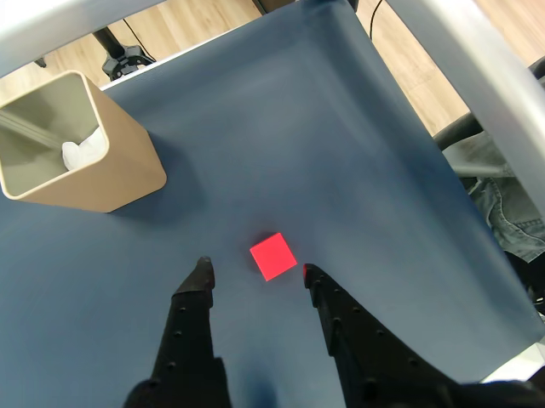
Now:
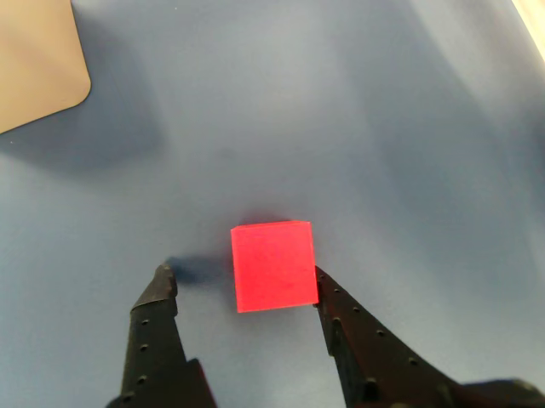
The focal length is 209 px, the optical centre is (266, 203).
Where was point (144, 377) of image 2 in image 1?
on the gripper
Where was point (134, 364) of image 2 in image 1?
on the gripper
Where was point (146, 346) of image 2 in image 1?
on the gripper
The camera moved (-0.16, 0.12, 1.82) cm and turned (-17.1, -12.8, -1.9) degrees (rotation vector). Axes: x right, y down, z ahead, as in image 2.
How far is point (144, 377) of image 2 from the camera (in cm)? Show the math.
In image 1: it moves with the camera, so can't triangulate
Estimated depth ≈ 6.3 cm
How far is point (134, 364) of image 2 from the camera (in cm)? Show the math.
In image 1: it moves with the camera, so can't triangulate
Estimated depth ≈ 6.7 cm
